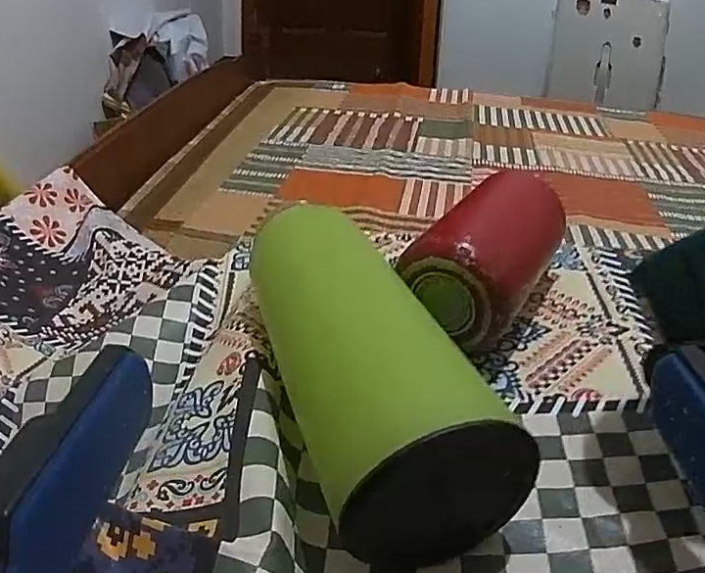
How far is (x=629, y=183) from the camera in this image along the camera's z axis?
0.901 m

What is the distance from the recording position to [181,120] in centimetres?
95.0

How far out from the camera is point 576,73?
1674mm

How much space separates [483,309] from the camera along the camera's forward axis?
0.837 feet

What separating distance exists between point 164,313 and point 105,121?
62.75 inches

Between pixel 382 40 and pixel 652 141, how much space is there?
1.806 meters

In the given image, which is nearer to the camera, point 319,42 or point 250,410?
point 250,410

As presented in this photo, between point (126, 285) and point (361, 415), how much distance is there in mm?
399

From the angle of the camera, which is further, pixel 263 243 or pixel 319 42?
pixel 319 42

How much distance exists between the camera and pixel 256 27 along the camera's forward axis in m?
2.671

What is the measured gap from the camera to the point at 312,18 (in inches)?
102.55

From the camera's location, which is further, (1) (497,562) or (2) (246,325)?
(2) (246,325)

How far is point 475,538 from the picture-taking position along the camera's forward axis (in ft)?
0.599

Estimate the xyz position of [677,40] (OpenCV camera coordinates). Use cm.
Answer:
(119.8, -87.2, 185.2)

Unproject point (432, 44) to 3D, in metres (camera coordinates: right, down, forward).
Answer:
(0.282, -0.863, 2.025)

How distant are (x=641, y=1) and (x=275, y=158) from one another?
49.93 inches

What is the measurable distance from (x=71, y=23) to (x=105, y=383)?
5.673 feet

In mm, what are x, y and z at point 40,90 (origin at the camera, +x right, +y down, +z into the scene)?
(-845, -482, 1394)

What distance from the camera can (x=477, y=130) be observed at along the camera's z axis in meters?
1.095

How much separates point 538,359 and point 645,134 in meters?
1.044

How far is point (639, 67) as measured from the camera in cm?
158.5

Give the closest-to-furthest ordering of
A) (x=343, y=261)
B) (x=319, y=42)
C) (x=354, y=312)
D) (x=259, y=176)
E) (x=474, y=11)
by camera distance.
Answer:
(x=354, y=312) < (x=343, y=261) < (x=259, y=176) < (x=474, y=11) < (x=319, y=42)

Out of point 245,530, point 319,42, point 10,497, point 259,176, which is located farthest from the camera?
point 319,42
